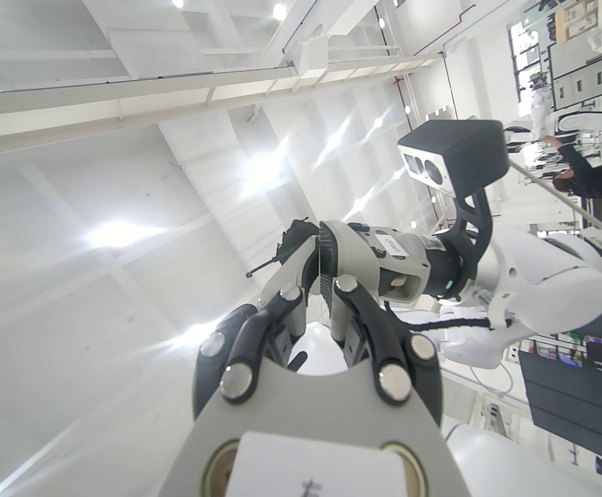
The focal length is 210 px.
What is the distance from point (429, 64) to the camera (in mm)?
5458

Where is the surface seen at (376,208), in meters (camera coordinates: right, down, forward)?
(1.346, -0.563, 4.883)

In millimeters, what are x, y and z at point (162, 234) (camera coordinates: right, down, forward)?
(-1838, 19, 2445)

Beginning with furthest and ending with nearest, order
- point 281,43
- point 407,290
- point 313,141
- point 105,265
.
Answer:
point 313,141, point 281,43, point 105,265, point 407,290

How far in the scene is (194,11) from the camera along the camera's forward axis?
2747 mm

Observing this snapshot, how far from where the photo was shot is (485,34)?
4.617 m

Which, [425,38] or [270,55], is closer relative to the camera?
[270,55]

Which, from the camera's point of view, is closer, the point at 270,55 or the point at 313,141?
the point at 270,55

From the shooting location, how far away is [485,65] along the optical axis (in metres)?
4.821

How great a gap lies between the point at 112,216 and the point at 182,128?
1.236m

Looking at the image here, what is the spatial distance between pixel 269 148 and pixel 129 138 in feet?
5.656

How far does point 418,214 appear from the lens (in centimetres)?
617.7

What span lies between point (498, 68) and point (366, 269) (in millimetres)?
7062

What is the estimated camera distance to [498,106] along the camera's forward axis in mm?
4920

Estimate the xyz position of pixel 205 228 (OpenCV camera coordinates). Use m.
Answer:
(-1.490, -0.052, 2.744)

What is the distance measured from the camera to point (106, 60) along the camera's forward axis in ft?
7.167

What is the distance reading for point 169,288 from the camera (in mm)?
2453

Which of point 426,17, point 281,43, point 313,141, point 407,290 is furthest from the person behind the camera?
point 426,17

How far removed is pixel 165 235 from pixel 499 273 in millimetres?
3016

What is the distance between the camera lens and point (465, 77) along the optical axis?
5108mm

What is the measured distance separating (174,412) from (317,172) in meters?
3.902

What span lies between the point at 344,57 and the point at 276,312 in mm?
5358

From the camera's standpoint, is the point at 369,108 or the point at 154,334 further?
the point at 369,108
